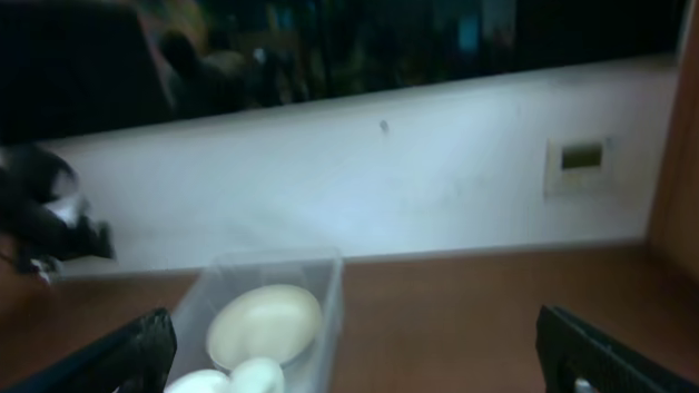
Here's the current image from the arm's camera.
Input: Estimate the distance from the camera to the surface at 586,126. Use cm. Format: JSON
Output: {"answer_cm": 73.5}
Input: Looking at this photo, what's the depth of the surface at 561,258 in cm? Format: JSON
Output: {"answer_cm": 80.1}
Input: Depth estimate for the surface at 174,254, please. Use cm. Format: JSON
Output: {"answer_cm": 98.0}
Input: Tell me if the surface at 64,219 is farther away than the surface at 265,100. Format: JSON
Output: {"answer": false}
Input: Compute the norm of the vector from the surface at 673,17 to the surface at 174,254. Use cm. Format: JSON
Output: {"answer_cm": 122.5}
